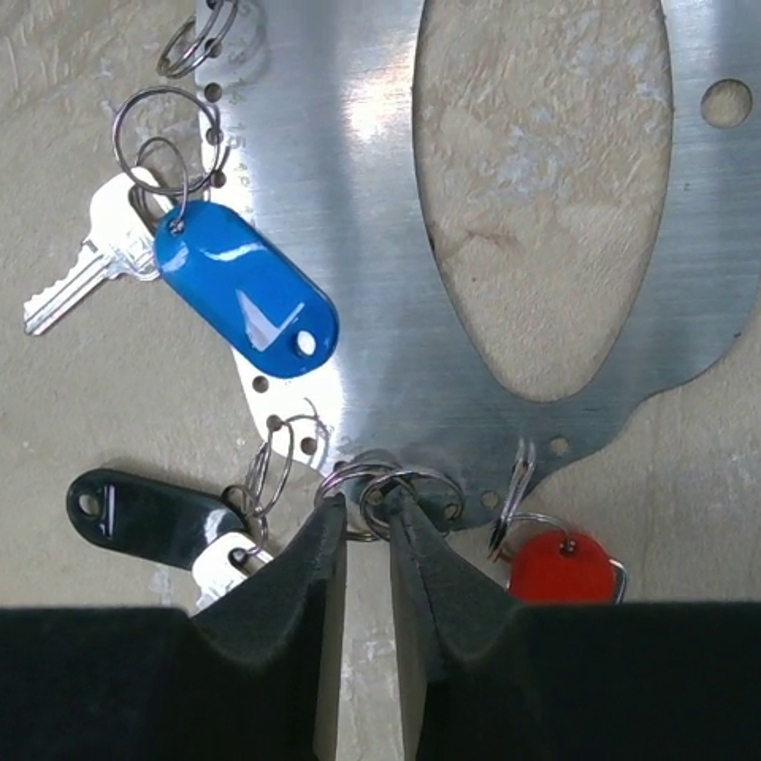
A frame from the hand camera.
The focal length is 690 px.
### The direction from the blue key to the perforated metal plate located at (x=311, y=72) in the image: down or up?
Up

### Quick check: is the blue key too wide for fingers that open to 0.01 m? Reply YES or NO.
YES

